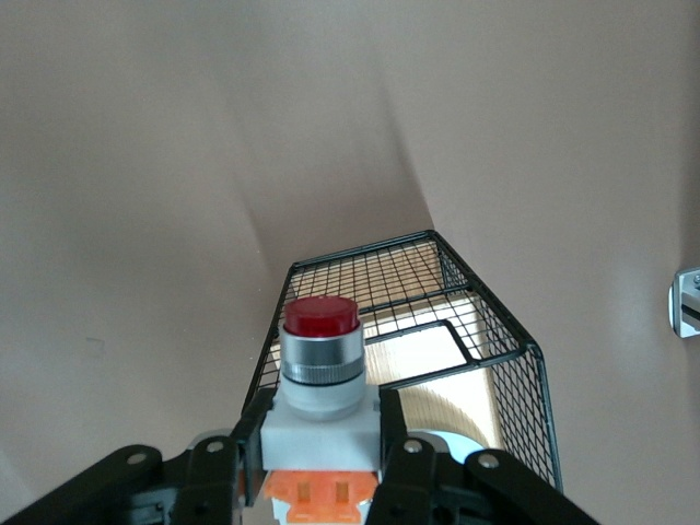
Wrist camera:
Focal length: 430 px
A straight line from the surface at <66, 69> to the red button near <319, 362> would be 42.4 cm long.
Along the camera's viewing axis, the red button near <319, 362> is 12.5 cm out.
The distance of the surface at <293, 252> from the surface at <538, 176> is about 26.3 cm.
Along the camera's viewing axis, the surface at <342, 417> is 13.0 cm out.
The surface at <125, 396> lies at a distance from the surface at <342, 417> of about 46.3 cm.
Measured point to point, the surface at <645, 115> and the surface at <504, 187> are 15.0 cm apart.
